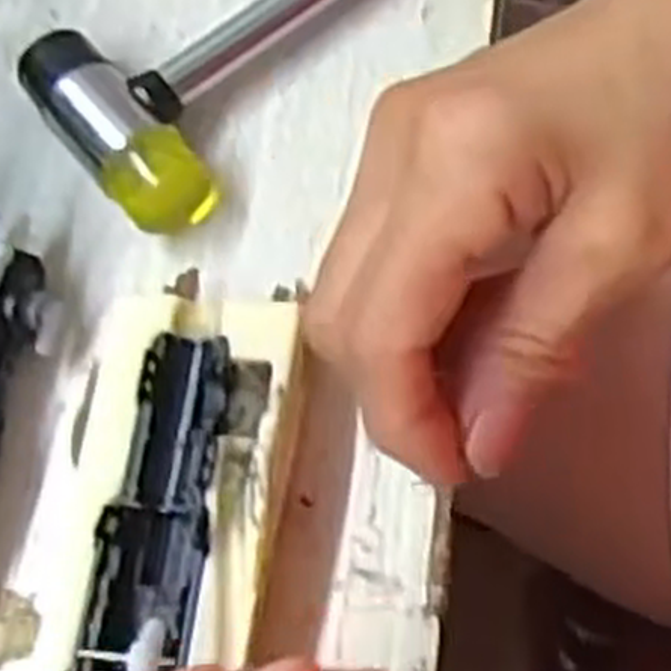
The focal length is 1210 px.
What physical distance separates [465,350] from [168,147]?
0.377ft

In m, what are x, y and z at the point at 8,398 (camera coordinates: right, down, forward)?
(-0.080, 0.015, 0.306)

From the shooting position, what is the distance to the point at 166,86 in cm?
31.9

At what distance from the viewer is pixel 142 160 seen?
0.997 ft

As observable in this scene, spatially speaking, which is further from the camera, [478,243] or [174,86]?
[174,86]

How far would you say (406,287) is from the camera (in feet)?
0.701

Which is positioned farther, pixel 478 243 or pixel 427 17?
pixel 427 17

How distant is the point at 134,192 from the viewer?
0.309 meters

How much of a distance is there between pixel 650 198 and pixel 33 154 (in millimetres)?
181

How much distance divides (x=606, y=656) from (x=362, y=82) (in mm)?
255

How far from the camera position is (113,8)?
0.349 meters

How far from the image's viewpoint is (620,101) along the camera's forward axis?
0.695 feet

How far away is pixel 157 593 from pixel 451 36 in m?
0.170

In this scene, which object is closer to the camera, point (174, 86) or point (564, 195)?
point (564, 195)

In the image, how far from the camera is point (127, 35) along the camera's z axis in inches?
13.70

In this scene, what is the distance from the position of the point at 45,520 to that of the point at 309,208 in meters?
0.101

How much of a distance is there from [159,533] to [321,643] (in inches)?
1.73

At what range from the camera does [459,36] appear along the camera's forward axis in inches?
13.26

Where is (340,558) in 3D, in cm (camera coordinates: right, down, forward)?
(0.1, 5.0, 28.7)

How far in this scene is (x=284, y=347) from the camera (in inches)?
11.13

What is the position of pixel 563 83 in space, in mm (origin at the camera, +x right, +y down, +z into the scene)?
(41, -45, 213)
